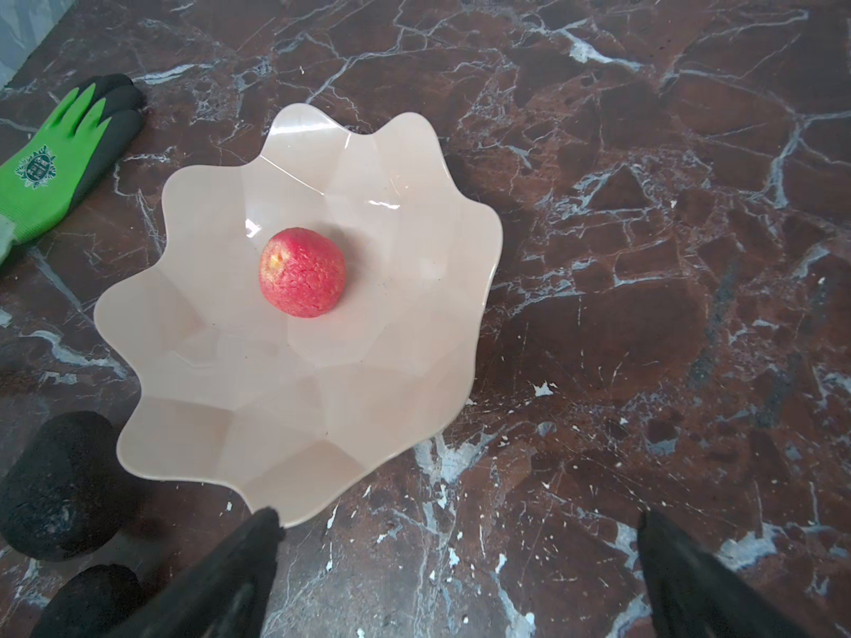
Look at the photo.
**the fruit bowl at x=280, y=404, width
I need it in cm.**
around 23.7 centimeters

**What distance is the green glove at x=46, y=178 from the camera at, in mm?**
around 355 millimeters

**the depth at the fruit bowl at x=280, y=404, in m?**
around 0.243 meters

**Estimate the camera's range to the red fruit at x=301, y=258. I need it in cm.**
around 23.2 centimeters

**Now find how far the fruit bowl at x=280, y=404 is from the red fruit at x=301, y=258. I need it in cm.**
around 9.3 centimeters

